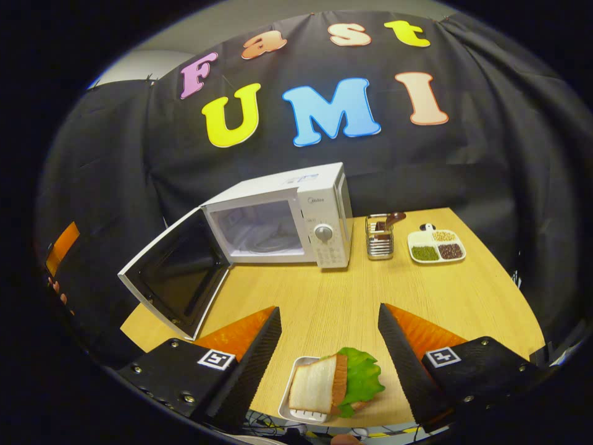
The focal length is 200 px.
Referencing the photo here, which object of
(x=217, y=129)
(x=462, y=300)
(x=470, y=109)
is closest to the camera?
(x=462, y=300)

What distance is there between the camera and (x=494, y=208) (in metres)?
0.52

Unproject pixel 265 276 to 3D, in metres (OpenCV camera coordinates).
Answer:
(-0.094, 0.175, 0.549)

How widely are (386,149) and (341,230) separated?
17.88 inches

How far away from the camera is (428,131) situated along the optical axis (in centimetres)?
55.8

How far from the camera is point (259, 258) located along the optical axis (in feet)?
1.94

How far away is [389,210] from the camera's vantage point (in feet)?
2.41

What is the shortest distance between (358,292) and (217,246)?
430 millimetres

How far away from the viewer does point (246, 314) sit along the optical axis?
413mm

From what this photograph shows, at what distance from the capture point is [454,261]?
380 millimetres

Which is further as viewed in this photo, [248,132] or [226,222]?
[248,132]

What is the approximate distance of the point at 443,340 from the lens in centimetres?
6.7

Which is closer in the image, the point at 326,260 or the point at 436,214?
the point at 326,260

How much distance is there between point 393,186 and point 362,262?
39.9 centimetres

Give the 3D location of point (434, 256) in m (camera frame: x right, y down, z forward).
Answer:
(0.352, 0.101, 0.411)

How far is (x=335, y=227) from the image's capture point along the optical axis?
44.2 cm

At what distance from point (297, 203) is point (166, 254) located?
33.6 cm

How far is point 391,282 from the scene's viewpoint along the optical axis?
0.40 metres

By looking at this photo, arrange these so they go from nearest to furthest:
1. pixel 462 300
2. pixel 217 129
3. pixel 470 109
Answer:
pixel 462 300 < pixel 470 109 < pixel 217 129

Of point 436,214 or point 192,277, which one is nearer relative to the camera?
point 192,277

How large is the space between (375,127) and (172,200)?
1122mm

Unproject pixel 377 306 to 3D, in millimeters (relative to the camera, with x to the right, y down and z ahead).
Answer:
(160, 197, 345)

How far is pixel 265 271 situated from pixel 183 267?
246 mm
